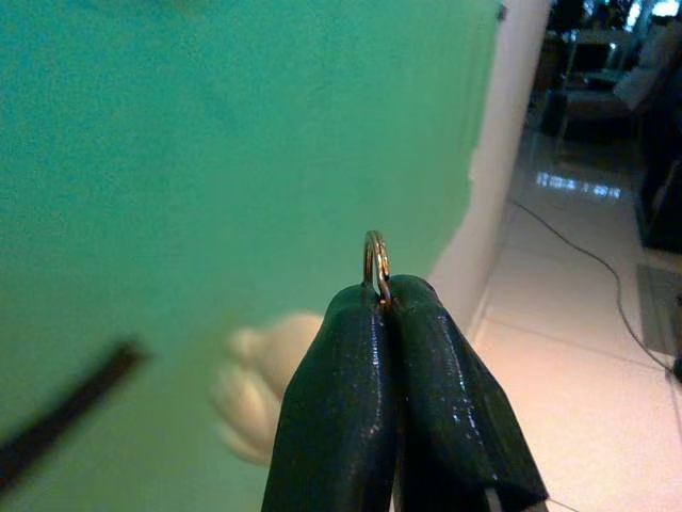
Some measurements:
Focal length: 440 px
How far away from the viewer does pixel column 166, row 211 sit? 13.4cm
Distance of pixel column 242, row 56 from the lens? 14.7cm
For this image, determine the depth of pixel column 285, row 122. 17.7cm
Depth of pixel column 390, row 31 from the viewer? 24.1cm
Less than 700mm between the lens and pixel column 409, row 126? Yes
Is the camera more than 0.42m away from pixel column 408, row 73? No
